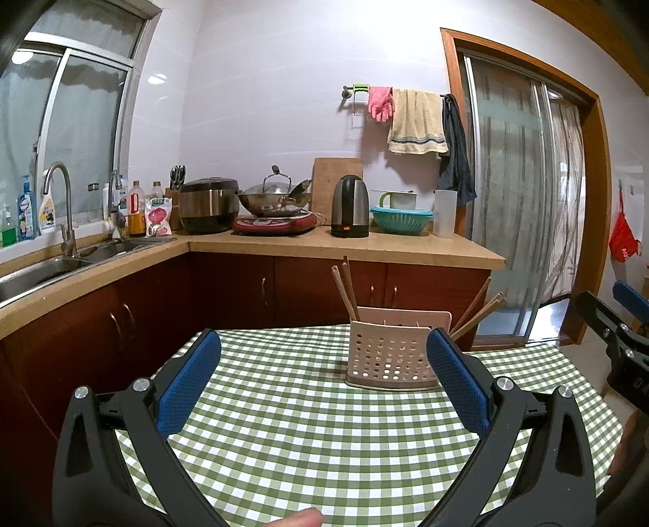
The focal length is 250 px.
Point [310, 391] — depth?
42.3 centimetres
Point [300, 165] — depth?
128.1 centimetres
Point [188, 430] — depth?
29.1 centimetres
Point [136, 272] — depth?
61.1 centimetres
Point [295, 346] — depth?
56.9 centimetres
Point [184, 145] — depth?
135.8 centimetres
